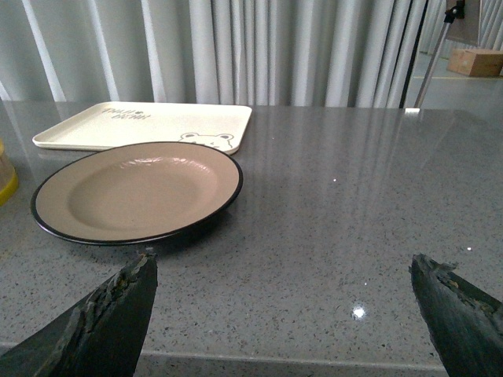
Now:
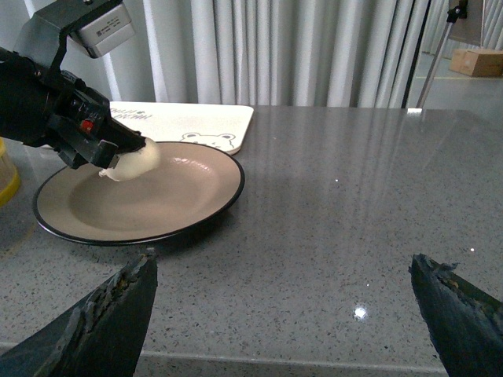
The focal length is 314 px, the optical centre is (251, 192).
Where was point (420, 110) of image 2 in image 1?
[417, 110]
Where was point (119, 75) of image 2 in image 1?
[117, 74]
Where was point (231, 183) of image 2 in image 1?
[229, 183]
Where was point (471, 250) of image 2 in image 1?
[468, 249]
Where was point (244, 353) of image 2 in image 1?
[243, 351]
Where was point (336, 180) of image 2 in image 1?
[334, 179]
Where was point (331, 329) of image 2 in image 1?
[329, 328]
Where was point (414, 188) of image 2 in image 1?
[412, 188]
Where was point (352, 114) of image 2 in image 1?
[350, 114]
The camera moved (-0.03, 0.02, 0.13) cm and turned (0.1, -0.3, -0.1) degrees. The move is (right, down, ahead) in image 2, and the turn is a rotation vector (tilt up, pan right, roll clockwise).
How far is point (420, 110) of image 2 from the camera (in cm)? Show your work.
Match in image 1: (417, 110)
Lens distortion: small
Corrected for the turn = (417, 110) rotated by (-0.1, 0.3, 0.1) degrees = (419, 111)
Disparity in x = 419 - 420 = -1 px, too small to triangulate
Depth ≈ 77.3 cm
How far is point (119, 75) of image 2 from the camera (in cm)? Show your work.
Match in image 1: (117, 74)
Lens distortion: small
Corrected for the turn = (117, 74) rotated by (-0.1, 0.3, 0.1) degrees = (119, 75)
Disparity in x = 119 - 119 = 0 px, too small to triangulate
Depth ≈ 77.8 cm
